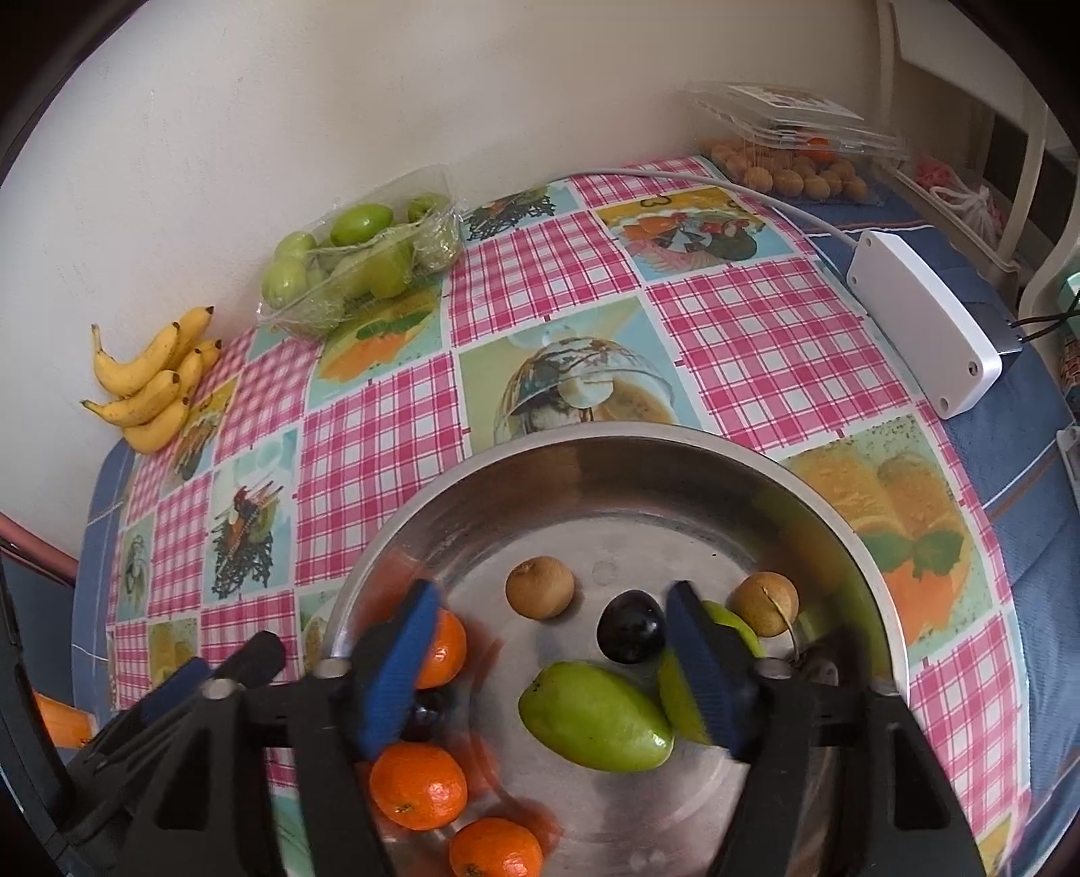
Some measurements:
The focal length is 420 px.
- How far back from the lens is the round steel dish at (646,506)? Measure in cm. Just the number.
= 17.4
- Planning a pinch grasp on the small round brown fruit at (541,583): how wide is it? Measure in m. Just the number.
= 0.027
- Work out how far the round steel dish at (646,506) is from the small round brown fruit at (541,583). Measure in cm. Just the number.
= 5.6
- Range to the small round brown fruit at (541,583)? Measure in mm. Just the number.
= 157
